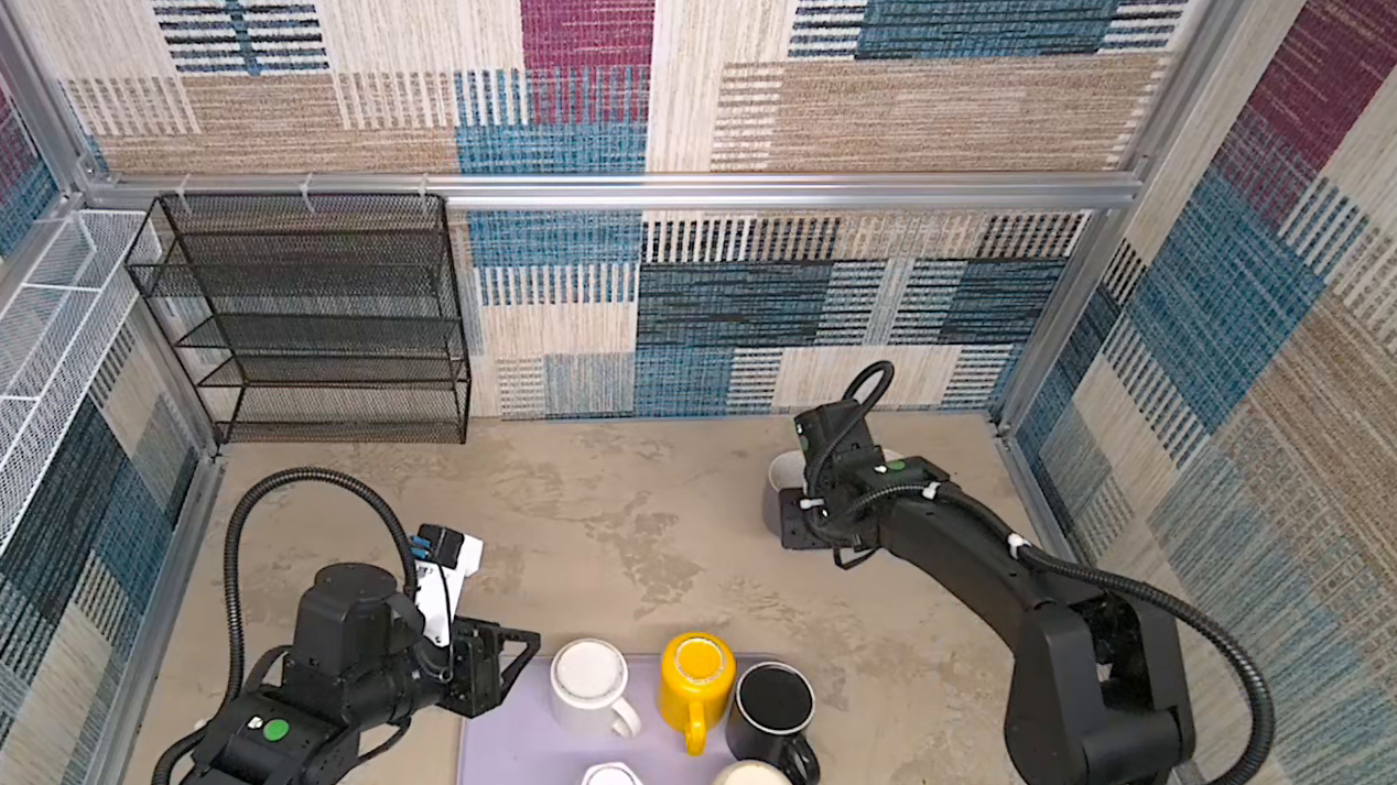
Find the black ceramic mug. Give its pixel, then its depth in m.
(773, 701), 0.848 m
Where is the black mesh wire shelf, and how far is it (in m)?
(295, 317), 1.126 m
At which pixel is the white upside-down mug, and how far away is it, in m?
(587, 679), 0.886 m
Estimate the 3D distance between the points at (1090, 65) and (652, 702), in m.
0.830
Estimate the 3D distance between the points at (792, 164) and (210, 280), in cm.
73.2
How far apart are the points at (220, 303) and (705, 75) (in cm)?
66.3
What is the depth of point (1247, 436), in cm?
82.8
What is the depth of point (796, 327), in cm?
116.4
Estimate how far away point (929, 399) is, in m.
1.260
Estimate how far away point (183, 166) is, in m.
0.950
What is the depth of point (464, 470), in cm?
118.5
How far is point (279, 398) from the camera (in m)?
1.212
